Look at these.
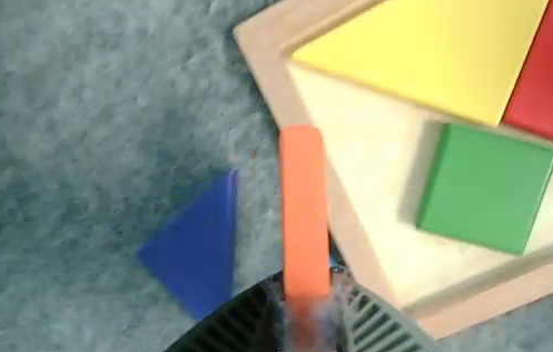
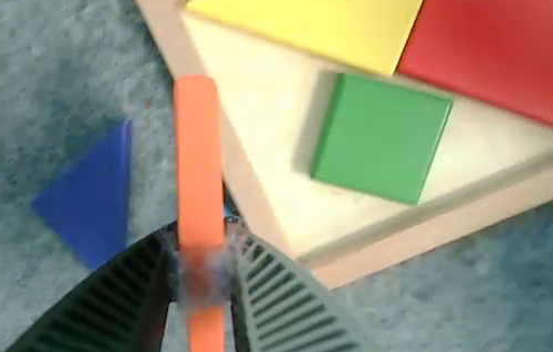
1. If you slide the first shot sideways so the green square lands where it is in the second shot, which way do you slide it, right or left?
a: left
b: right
a
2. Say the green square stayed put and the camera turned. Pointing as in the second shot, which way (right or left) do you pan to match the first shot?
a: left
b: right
a
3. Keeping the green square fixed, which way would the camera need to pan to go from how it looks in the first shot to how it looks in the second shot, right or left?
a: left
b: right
b
